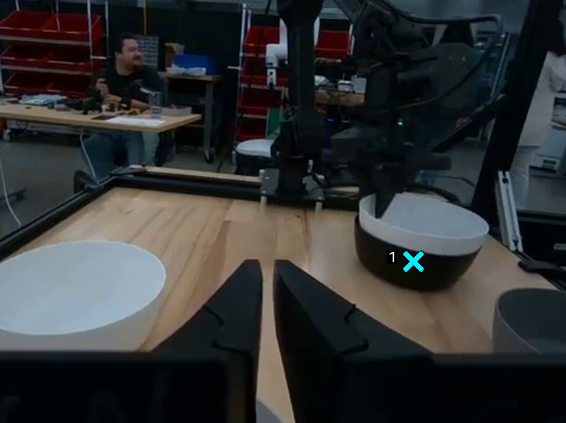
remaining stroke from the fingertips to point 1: 320mm
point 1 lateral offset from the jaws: Right: 201mm
